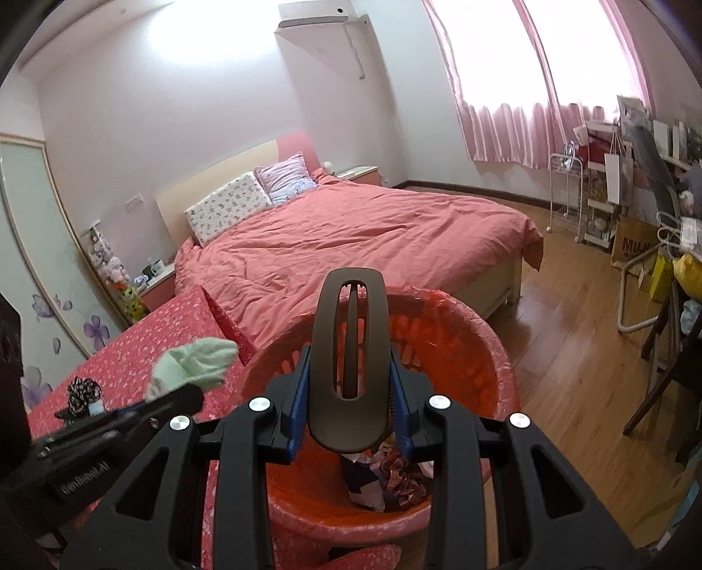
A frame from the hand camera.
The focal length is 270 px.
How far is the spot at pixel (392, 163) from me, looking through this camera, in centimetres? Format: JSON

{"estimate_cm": 284.1}

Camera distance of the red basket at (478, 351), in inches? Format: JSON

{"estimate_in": 8.7}

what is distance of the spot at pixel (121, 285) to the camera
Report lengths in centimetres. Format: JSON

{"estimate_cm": 162.6}

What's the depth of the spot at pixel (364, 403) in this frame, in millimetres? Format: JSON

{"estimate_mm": 89}

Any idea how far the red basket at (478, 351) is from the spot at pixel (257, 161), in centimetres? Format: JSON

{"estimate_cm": 231.9}

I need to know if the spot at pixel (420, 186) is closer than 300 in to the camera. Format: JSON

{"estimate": true}

